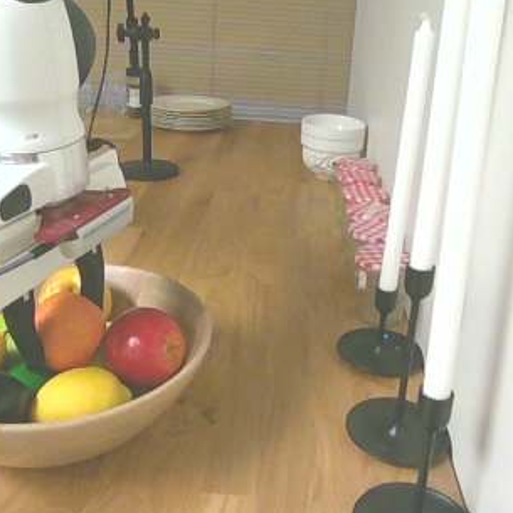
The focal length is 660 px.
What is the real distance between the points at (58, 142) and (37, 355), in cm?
20.8
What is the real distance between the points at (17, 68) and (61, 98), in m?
0.042
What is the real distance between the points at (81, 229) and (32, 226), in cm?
5.9
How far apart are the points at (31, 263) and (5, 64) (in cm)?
17.1
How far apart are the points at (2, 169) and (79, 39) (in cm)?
16.1
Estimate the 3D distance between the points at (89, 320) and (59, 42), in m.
0.295
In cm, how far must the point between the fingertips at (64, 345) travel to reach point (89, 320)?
3.6
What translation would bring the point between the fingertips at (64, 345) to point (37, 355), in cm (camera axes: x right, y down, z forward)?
-1.2, -0.1, -4.6
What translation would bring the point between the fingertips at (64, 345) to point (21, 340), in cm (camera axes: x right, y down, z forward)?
-2.4, -1.7, -5.4
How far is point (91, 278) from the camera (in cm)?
65.1
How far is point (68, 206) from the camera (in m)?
0.570
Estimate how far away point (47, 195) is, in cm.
53.7
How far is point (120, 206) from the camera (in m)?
0.655
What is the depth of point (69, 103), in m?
0.535
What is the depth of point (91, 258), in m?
0.644
